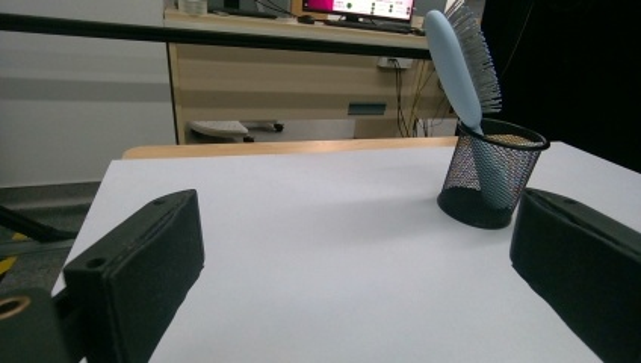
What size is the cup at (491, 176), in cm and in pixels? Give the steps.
Real span ≈ 12.5 cm
Edges: (478, 226), (506, 123)
Span in the image = √((506 - 478)² + (226 - 123)²) = 107 px
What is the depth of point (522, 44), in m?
1.345
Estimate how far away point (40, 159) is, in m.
1.259
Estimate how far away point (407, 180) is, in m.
0.439
